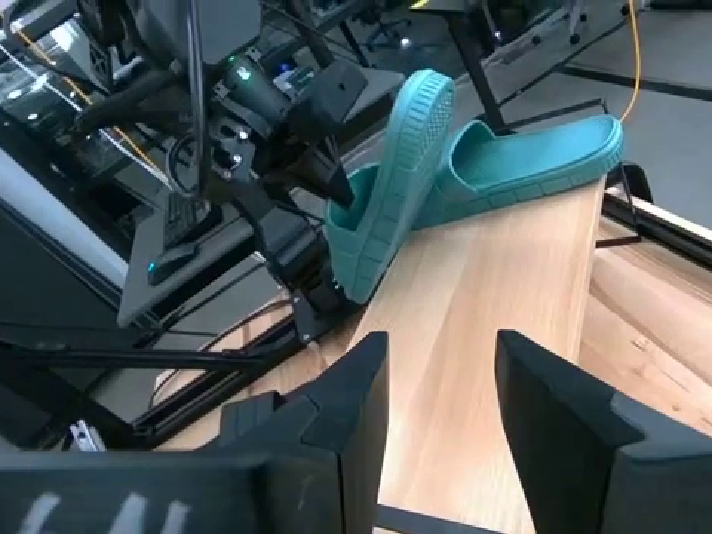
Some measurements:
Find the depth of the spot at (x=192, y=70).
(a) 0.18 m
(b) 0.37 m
b

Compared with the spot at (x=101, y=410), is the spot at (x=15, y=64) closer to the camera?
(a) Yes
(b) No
b

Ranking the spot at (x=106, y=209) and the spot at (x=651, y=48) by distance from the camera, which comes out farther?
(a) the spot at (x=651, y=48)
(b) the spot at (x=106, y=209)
b

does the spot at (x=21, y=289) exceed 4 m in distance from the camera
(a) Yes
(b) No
b

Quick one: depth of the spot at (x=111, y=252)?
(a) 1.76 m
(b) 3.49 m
b

